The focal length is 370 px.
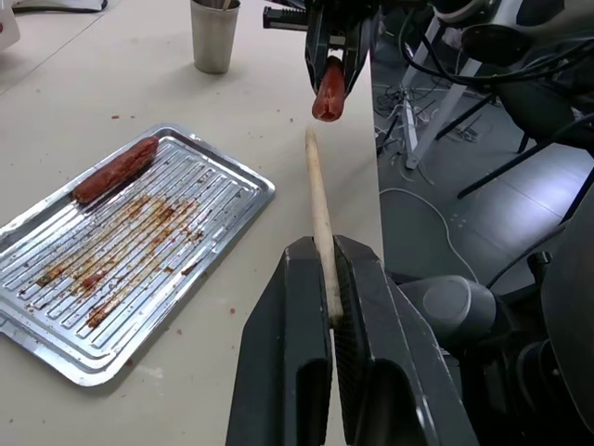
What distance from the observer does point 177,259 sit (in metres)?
0.282

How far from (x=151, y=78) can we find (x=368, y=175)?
287 millimetres

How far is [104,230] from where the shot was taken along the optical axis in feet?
0.940

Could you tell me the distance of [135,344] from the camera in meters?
0.231

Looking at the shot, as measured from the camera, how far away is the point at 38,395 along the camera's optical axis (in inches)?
8.32

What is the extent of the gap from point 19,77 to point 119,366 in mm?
351

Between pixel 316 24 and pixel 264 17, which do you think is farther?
pixel 264 17

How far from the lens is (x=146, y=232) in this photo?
0.293 meters

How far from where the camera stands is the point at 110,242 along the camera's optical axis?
28.1 cm

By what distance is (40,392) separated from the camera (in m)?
0.212

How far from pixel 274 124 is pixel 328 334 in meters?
0.394

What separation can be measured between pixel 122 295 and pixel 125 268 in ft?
0.078

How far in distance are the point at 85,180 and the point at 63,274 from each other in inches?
3.15

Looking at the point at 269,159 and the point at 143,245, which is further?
the point at 269,159

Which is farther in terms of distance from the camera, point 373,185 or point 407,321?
point 373,185

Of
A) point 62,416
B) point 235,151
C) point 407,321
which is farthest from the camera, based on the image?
point 235,151

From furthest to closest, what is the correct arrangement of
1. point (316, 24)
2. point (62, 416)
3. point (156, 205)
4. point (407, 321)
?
point (156, 205) > point (316, 24) > point (62, 416) > point (407, 321)

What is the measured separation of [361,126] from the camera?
467 millimetres

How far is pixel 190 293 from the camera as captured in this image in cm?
26.5

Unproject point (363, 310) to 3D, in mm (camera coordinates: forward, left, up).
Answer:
(65, -12, -15)

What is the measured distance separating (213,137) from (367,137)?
7.34 inches

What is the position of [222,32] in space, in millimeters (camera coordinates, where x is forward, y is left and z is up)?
(426, 85, 228)

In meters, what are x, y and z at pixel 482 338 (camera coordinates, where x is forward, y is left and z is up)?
(0.431, -0.223, -0.133)
